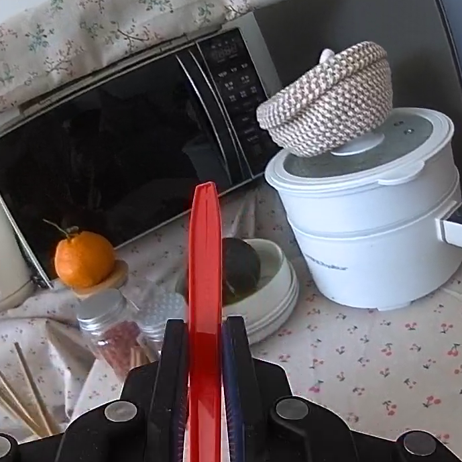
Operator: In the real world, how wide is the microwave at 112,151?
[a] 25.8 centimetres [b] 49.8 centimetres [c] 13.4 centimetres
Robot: a
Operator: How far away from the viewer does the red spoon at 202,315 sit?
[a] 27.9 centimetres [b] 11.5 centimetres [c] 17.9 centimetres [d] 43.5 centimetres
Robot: b
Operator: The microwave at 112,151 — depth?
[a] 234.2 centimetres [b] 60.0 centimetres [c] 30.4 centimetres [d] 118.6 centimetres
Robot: b
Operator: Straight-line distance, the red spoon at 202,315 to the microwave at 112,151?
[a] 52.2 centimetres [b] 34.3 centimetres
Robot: a
